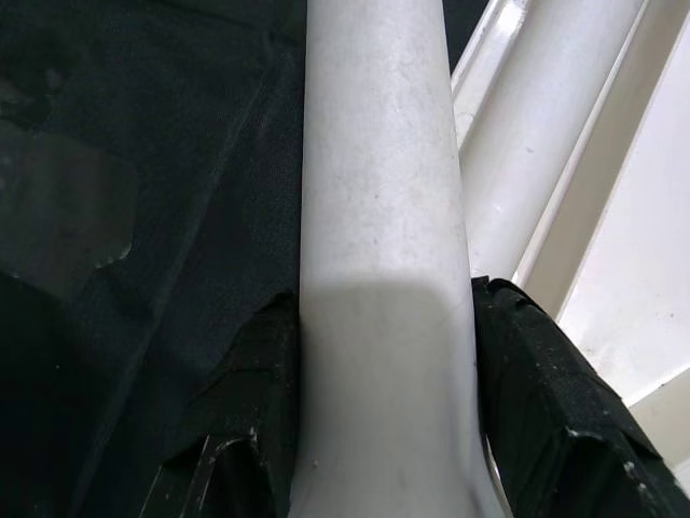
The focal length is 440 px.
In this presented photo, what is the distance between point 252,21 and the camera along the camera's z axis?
0.15 meters

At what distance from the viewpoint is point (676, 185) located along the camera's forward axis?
131 mm

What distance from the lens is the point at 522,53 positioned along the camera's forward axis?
142 mm

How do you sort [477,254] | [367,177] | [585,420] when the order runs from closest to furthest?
[585,420]
[367,177]
[477,254]

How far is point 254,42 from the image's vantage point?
145mm

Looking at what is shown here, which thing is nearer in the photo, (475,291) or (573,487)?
(573,487)

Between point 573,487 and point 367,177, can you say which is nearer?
point 573,487

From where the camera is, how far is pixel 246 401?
64mm

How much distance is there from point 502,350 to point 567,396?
0.01m

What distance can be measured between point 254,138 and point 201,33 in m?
0.05

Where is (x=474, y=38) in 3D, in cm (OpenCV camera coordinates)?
(4.3, -7.0, 14.3)

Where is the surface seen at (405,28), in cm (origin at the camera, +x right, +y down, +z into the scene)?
(1.4, -4.9, 9.6)

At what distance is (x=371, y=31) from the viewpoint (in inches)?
3.75

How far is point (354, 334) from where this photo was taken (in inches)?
3.15

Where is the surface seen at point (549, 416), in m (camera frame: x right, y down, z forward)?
(0.029, 0.024, 0.061)

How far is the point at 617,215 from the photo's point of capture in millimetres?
131

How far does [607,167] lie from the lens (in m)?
0.13

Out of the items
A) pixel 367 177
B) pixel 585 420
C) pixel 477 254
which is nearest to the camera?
pixel 585 420

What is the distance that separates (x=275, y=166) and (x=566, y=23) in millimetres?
107

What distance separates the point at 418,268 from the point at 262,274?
0.171ft

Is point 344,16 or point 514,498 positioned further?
point 344,16

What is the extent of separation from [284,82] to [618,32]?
0.374ft

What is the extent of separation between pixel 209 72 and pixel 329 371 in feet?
0.36
